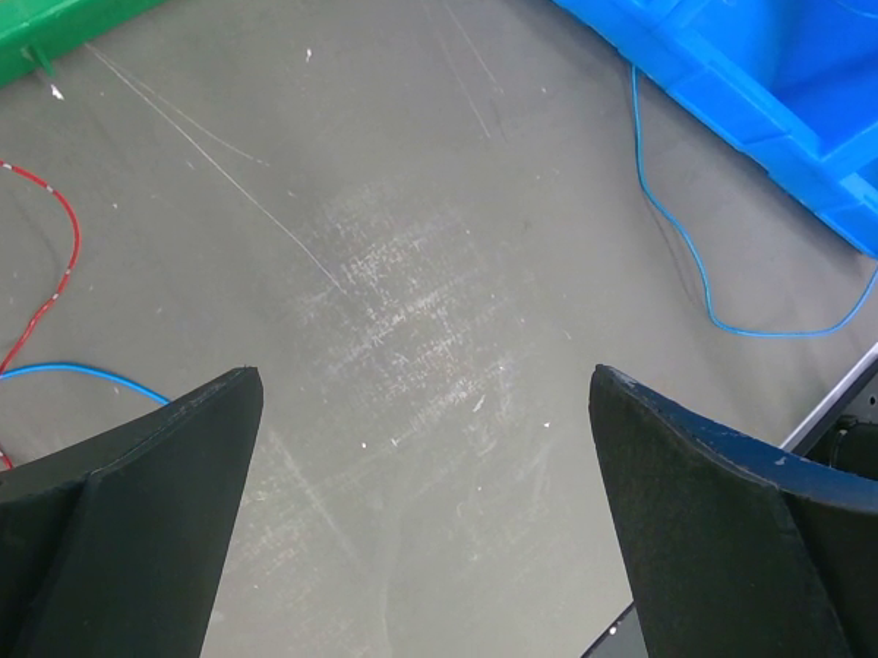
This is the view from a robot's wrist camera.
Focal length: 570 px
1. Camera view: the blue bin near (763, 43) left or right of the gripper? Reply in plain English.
My answer: right.
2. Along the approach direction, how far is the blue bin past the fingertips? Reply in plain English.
It's 32.9 cm.
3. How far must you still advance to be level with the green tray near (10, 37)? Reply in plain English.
10.2 cm more.
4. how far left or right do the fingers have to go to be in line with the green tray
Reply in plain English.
It comes to 13.3 cm left.
